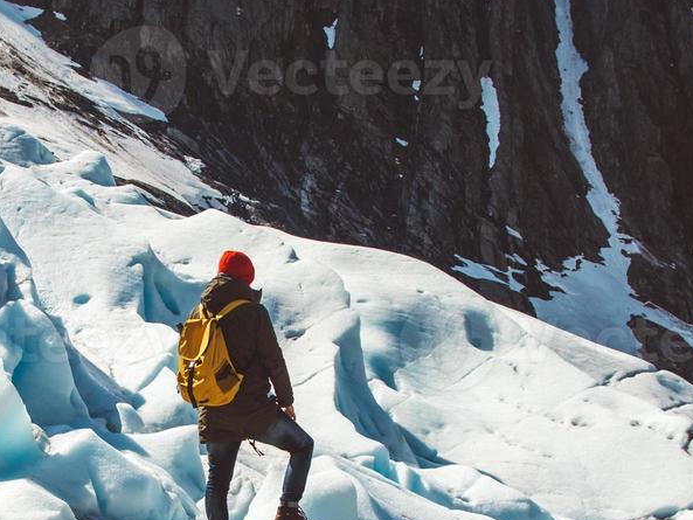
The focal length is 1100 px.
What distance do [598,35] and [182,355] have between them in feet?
220

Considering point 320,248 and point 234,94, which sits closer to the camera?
point 320,248

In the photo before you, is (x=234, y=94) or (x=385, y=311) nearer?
(x=385, y=311)

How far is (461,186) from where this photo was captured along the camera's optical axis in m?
58.1

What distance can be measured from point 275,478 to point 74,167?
10.9 metres

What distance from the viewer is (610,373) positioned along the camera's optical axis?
684 inches

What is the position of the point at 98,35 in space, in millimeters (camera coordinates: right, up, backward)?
(-11570, 10376, -51608)

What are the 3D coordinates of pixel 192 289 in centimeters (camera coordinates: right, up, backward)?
(-230, -44, -1631)

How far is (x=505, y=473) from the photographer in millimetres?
14968

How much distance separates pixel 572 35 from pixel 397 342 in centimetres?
5621

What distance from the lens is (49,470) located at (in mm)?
10282

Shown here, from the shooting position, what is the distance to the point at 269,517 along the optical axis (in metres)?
9.79

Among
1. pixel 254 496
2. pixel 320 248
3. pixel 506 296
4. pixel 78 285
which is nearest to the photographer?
pixel 254 496

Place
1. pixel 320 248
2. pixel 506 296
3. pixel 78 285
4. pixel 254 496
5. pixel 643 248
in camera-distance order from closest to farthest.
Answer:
pixel 254 496, pixel 78 285, pixel 320 248, pixel 506 296, pixel 643 248

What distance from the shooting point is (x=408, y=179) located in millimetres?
56348

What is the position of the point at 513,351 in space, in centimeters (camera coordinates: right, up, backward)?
(255, -144, -1741)

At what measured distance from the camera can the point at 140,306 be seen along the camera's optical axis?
50.6 feet

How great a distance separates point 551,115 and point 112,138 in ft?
105

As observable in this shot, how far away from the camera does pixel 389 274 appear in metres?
18.5

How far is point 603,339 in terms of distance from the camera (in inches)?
2040

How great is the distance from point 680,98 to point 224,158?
31695 mm

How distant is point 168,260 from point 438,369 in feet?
14.8

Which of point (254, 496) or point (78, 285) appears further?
point (78, 285)
